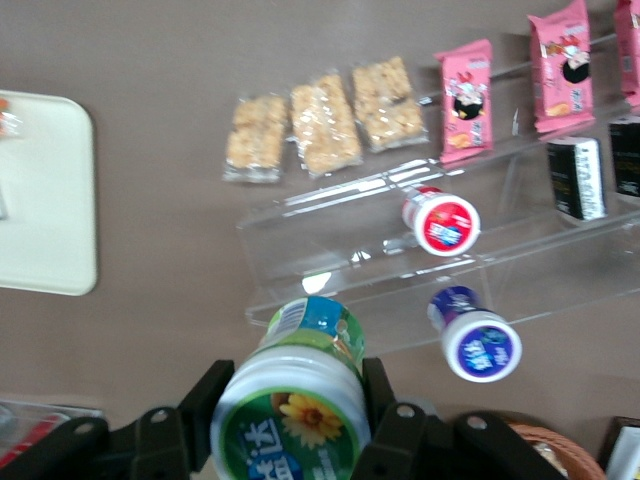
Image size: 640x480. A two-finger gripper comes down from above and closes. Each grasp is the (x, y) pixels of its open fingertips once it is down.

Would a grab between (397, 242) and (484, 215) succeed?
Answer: Yes

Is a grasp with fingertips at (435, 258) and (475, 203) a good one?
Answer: Yes

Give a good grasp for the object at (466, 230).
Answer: [[414, 252], [463, 188]]

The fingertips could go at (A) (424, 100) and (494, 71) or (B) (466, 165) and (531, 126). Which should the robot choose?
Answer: A

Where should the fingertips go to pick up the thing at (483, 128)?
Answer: [[423, 116], [493, 102]]

